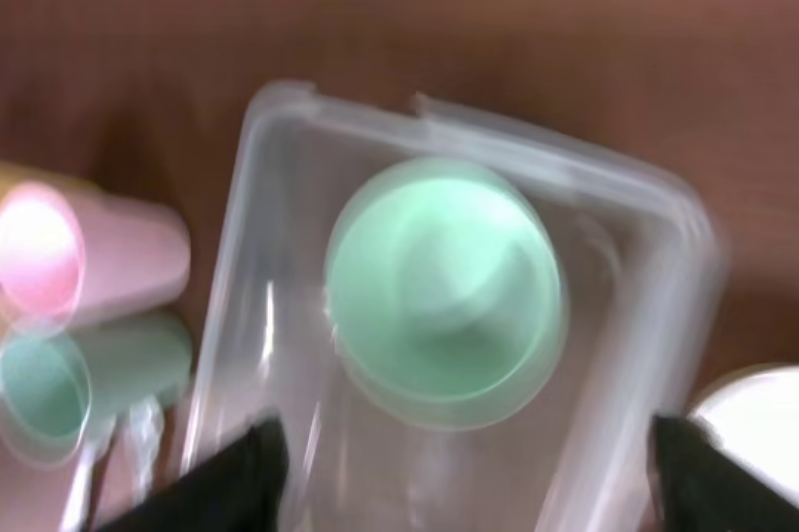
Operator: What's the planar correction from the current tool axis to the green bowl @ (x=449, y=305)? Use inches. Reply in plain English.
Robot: In the gripper's frame, pointing the fingers straight at the green bowl @ (x=449, y=305) calls for a shift of 0.3 in to the left and 2.3 in down.
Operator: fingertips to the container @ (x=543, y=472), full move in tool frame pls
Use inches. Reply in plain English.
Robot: Using the gripper's own axes, the move from the fingertips to the container @ (x=543, y=472) is 1.8 in to the right, 5.7 in down and 4.8 in forward.
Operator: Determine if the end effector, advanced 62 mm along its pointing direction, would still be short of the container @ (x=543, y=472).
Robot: yes
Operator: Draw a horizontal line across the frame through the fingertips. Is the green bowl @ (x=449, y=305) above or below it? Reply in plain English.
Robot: In the frame, the green bowl @ (x=449, y=305) is above the fingertips.
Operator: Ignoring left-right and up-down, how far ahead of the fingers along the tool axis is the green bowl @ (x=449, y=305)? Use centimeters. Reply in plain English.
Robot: The remaining forward travel before the fingers are even with the green bowl @ (x=449, y=305) is 15.9 cm.
